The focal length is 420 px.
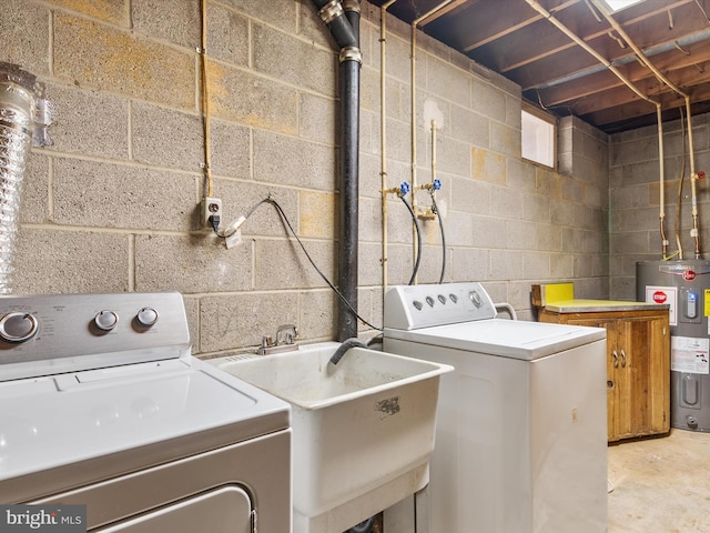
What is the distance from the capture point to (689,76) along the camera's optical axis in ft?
8.79

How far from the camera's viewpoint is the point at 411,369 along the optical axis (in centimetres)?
133

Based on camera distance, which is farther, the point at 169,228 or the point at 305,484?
the point at 169,228

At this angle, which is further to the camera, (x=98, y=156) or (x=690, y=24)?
(x=690, y=24)

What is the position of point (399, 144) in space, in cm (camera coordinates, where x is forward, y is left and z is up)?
(201, -21, 58)

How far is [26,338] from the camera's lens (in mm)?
902

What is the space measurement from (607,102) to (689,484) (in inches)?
97.0

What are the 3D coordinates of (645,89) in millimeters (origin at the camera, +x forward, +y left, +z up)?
(2895, -1983, 1210)

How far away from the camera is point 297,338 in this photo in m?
1.61

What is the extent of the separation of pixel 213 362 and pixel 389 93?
142 cm

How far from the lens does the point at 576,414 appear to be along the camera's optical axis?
1483 millimetres

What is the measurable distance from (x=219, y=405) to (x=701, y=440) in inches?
132

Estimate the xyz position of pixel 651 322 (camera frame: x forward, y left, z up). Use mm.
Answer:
(2824, -1980, -374)

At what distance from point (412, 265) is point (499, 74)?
4.68 ft

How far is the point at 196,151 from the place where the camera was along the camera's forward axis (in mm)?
1364

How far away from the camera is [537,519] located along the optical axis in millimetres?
1313

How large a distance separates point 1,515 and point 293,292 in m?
1.12

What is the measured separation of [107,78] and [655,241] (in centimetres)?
392

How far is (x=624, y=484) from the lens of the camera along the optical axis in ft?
7.45

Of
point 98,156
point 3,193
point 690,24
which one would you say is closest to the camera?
point 3,193

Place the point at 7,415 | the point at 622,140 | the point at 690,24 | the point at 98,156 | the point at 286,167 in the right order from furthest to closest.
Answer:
the point at 622,140 > the point at 690,24 > the point at 286,167 > the point at 98,156 > the point at 7,415

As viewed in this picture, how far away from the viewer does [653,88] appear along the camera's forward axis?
9.44 ft

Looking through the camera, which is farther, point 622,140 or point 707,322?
point 622,140
